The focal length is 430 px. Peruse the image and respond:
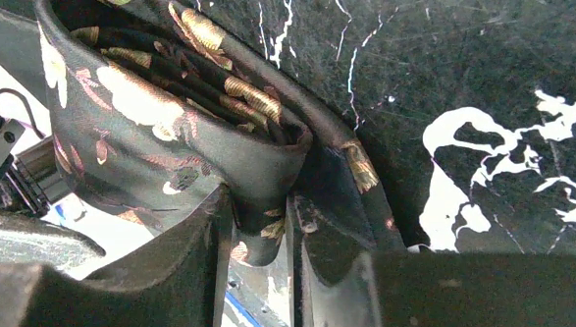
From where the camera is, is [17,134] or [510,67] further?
[17,134]

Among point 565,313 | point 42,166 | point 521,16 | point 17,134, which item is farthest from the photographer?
point 42,166

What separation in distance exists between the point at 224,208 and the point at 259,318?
218 millimetres

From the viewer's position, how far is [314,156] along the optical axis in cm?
13.3

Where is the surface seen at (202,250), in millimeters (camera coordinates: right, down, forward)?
(-19, 19, 95)

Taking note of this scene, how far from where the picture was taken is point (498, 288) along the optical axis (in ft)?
0.11

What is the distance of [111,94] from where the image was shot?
0.402ft

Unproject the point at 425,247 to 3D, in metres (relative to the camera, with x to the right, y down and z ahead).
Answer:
(0.041, 0.025, 0.128)

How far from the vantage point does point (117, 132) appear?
13.1 cm

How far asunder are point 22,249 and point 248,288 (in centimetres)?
18.9

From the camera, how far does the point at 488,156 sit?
0.09 meters

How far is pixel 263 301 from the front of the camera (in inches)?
11.33

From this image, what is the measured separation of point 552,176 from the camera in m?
0.09

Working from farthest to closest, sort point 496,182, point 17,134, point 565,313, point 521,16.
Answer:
point 17,134
point 496,182
point 521,16
point 565,313

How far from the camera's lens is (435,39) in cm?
8.6

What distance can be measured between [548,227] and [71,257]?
0.431 feet

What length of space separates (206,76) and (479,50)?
0.09 meters

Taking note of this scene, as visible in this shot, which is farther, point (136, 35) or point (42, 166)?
point (42, 166)

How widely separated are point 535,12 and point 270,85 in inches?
3.14

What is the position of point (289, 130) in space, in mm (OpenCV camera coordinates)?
(1, -11, 136)

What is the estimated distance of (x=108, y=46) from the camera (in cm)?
14.1

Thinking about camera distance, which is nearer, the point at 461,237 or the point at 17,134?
the point at 461,237

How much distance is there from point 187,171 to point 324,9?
6.4 centimetres
